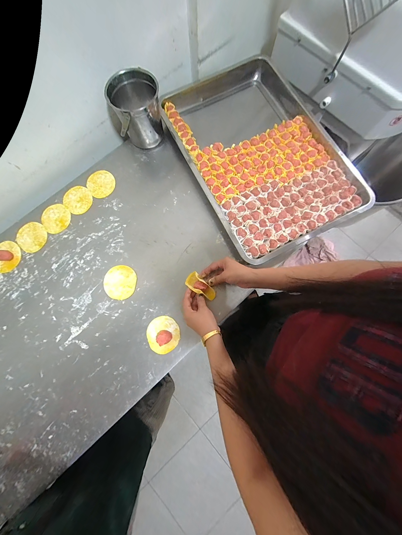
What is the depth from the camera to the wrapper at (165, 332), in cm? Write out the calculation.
Edge pixels: (163, 315), (163, 355)
Physical span across the line of sight ~ 9.9 cm
Span in the image = 355 - 315 = 40 px
Focal length ~ 190 px
Depth = focal length * physical span / span in the image = 190 * 9.9 / 40 = 47.0 cm
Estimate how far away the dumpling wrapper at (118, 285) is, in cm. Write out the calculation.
Edge pixels: (120, 264), (120, 300)
Physical span across the line of sight ~ 9.7 cm
Span in the image = 300 - 264 = 36 px
Depth = focal length * physical span / span in the image = 190 * 9.7 / 36 = 51.2 cm
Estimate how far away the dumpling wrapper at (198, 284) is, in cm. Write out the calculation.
Edge pixels: (188, 276), (212, 300)
Physical span across the line of sight ~ 8.9 cm
Span in the image = sqrt((212 - 188)**2 + (300 - 276)**2) = 34 px
Depth = focal length * physical span / span in the image = 190 * 8.9 / 34 = 49.7 cm
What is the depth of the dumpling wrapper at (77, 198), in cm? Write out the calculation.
Edge pixels: (66, 208), (87, 189)
Physical span across the line of sight ~ 8.5 cm
Span in the image = sqrt((87 - 66)**2 + (208 - 189)**2) = 28 px
Depth = focal length * physical span / span in the image = 190 * 8.5 / 28 = 57.7 cm
